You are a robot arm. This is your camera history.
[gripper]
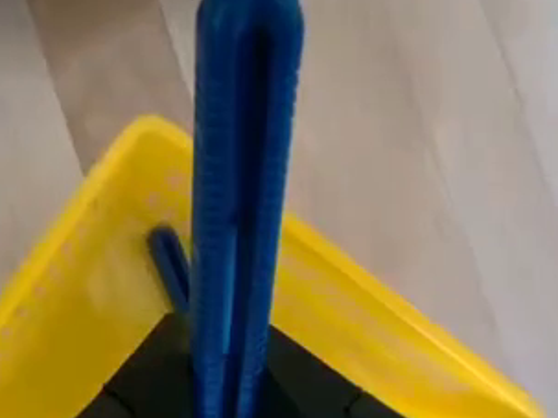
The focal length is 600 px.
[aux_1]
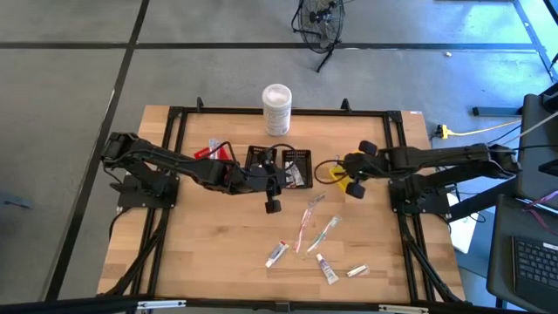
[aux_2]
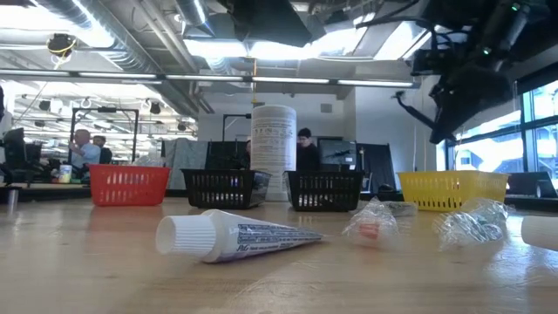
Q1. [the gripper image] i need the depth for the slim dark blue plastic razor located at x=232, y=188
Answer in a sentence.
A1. The camera is separated from the slim dark blue plastic razor located at x=232, y=188 by 0.065 meters.

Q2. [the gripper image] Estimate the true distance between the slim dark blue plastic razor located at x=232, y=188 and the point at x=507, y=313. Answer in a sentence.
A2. distance from the slim dark blue plastic razor located at x=232, y=188 to the point at x=507, y=313 is roughly 0.226 meters

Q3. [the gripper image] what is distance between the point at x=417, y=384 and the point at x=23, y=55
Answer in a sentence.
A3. The real-world distance between the point at x=417, y=384 and the point at x=23, y=55 is approximately 0.177 meters.

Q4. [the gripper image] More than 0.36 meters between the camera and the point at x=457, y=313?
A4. no

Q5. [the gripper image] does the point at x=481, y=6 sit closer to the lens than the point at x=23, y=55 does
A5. no

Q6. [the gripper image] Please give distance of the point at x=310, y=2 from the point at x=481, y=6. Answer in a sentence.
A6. The point at x=481, y=6 lies at a distance from the point at x=310, y=2 of about 0.081 meters.

